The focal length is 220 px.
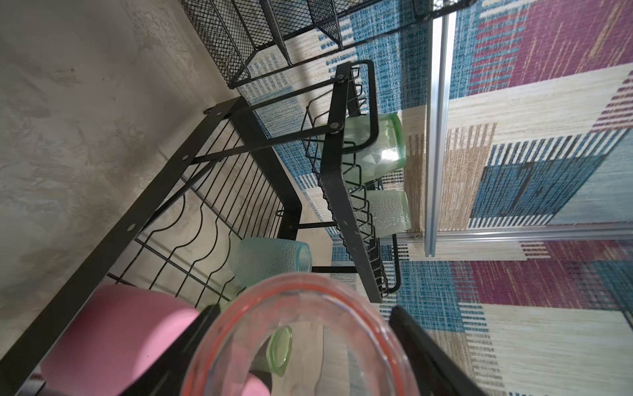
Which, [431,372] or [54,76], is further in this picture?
[54,76]

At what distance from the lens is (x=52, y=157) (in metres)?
0.205

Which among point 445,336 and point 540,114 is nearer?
point 540,114

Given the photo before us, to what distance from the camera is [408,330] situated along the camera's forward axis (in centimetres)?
7.7

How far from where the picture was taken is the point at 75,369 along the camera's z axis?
15.5 centimetres

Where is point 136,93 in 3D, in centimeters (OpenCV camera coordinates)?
(-21.1, -11.6, 27.9)

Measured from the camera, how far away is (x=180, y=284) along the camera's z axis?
0.283 meters

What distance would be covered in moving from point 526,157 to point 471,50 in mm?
316

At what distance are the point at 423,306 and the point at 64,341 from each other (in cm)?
87.8

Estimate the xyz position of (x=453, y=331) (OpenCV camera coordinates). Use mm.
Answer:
(472, 410, 694)

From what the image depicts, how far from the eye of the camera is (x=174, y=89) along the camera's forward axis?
0.331 m

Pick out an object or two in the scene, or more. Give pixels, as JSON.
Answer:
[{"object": "clear pink cup", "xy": [325, 343]}]

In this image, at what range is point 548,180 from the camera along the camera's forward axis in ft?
1.850

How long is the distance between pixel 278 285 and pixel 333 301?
19 millimetres

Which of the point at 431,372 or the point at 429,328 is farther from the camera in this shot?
the point at 429,328

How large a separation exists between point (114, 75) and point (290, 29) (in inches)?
9.95

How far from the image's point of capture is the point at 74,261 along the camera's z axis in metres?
0.210

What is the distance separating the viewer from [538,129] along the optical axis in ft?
1.527
